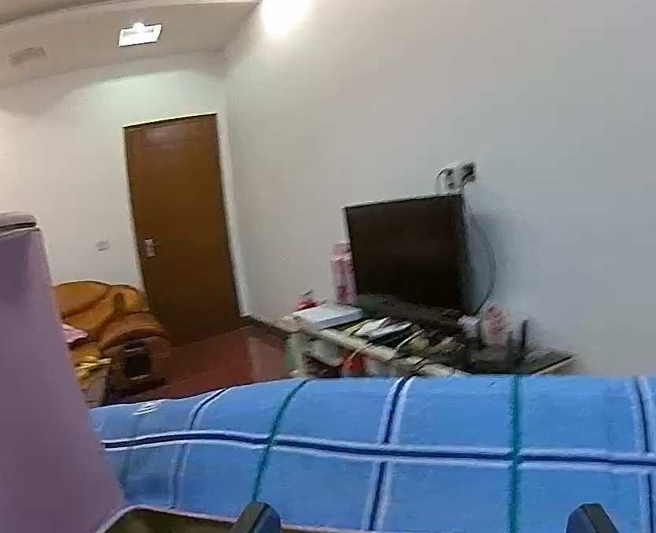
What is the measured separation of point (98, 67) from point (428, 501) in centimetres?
475.3

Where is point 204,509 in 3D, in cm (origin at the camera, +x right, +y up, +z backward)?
(-8.9, -15.4, -28.6)

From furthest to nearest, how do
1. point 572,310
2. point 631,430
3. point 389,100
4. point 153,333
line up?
point 153,333
point 389,100
point 572,310
point 631,430

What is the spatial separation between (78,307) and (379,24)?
2.853 meters

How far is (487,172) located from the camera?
1.657 m

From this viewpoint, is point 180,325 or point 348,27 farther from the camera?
point 180,325

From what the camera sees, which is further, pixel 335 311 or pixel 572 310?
pixel 335 311

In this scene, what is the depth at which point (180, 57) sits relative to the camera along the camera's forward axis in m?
4.233

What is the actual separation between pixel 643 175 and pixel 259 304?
3.452 metres

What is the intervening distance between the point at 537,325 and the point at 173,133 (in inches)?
148.21

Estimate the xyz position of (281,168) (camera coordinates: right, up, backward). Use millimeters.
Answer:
(-337, 689, -3350)

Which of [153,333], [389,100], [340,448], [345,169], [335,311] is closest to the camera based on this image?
[340,448]

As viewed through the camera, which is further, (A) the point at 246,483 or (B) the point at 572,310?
(B) the point at 572,310

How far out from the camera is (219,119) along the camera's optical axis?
4423 millimetres

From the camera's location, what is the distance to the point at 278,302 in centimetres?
374.2

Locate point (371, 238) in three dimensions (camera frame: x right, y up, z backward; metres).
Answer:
(0.187, 0.122, -2.131)

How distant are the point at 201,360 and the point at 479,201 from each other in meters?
2.678

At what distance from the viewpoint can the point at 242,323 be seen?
178.67 inches

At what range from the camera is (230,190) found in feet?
14.683

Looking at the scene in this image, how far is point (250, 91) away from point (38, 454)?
12.638 feet

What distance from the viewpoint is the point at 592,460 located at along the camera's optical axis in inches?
8.71

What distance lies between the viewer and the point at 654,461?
206mm

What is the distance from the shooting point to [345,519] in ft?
0.804
